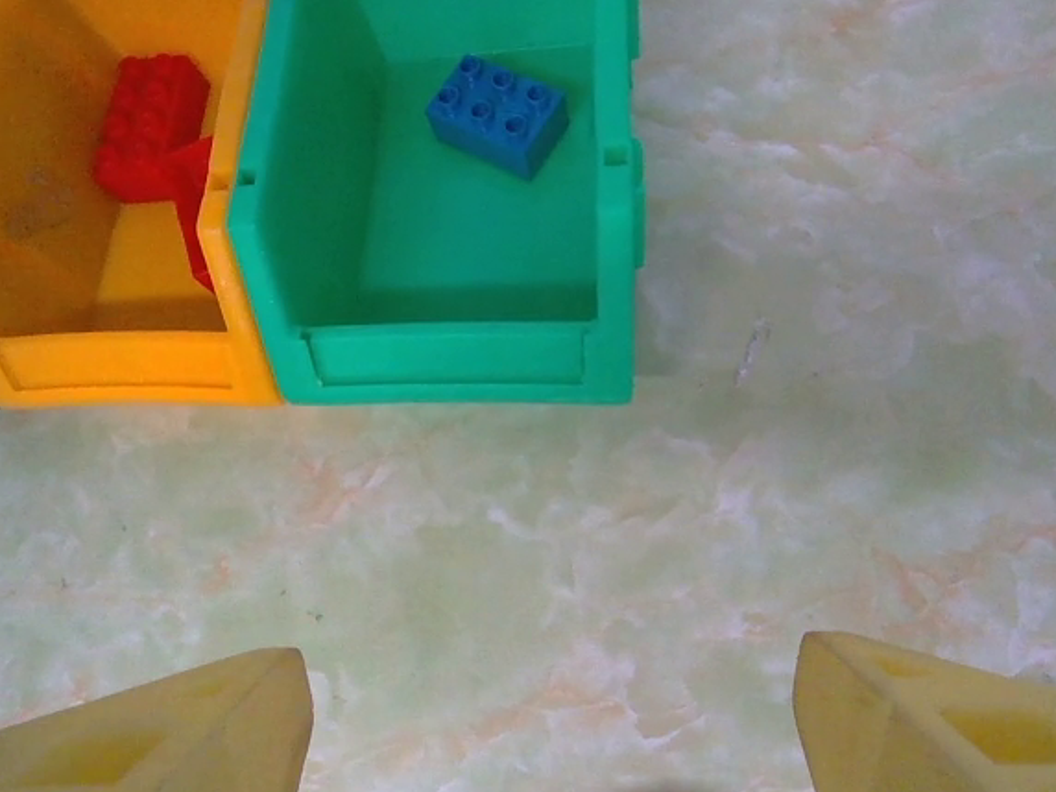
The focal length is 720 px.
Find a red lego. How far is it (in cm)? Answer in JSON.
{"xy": [159, 91], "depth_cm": 30.9}
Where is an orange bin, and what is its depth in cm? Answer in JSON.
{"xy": [74, 303], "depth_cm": 29.6}
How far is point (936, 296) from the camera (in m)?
0.255
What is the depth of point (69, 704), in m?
0.261
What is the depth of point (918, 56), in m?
0.285
